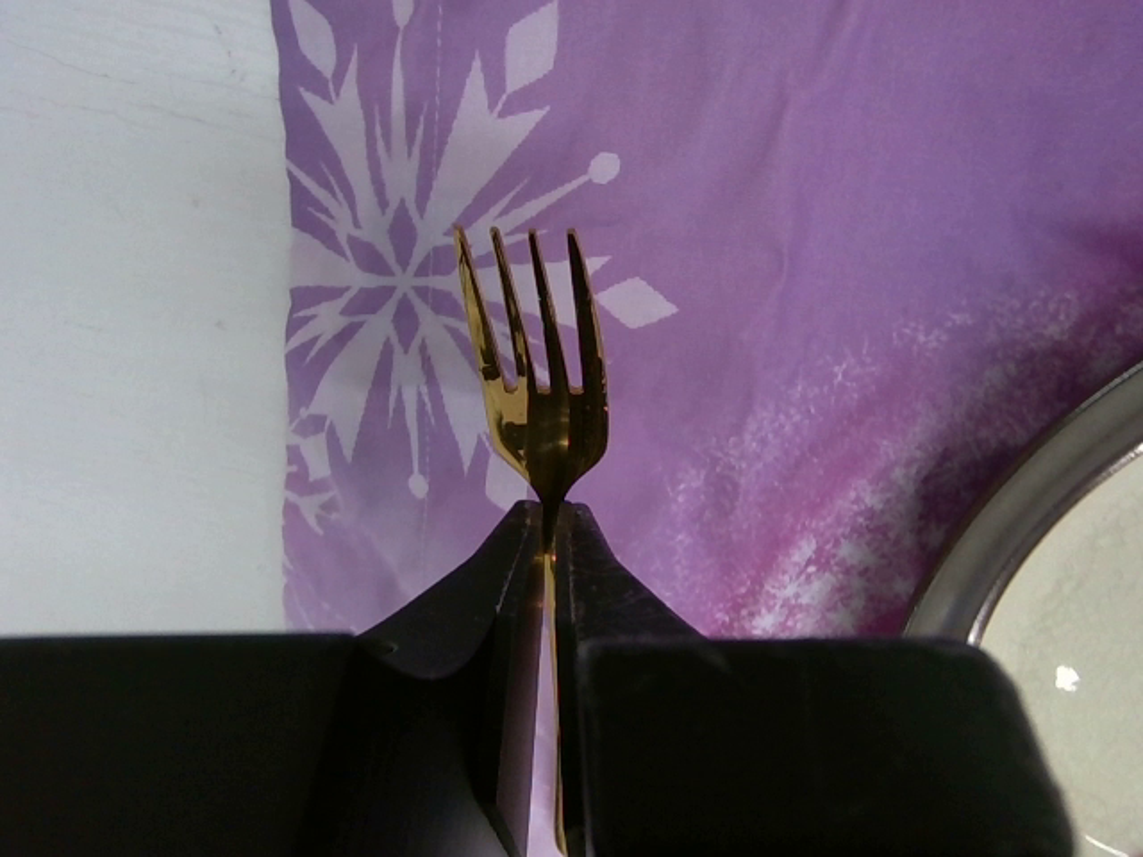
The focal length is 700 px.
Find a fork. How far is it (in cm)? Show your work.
Location: (549, 429)
Opposite edges: (486, 405), (603, 383)
Size in the image = √((603 - 486)² + (405 - 383)²) = 119 px
Actual size ≈ 2.3 cm
Distance from the camera = focal length × actual size / size in the image = 700 × 2.3 / 119 = 13.5 cm
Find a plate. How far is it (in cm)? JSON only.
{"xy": [1038, 584], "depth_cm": 16.8}
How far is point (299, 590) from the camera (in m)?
0.21
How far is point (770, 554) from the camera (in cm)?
18.2
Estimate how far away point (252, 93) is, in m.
0.17
